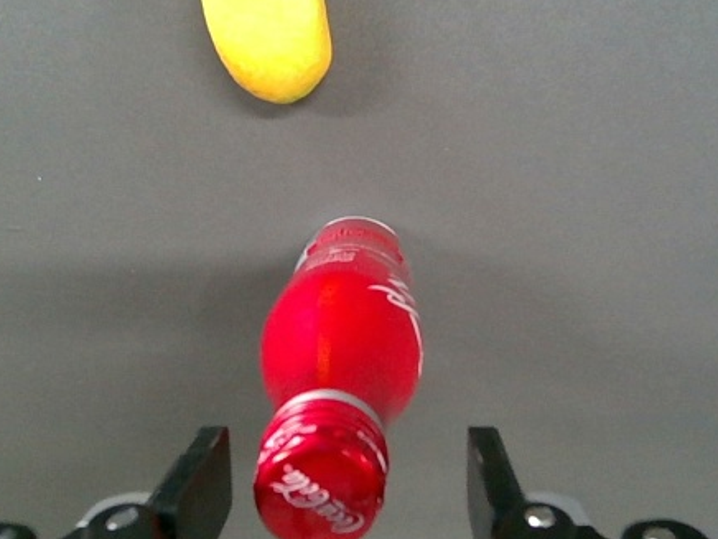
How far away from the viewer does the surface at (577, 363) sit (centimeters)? 31.4 centimeters, roughly.
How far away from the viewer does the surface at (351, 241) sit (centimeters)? 24.5 centimeters, roughly.
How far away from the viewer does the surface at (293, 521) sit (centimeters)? 12.7 centimeters, roughly.
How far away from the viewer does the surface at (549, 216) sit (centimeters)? 29.8 centimeters, roughly.
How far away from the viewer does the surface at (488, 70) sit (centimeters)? 28.2 centimeters, roughly.
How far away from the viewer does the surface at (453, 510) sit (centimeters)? 33.3 centimeters, roughly.
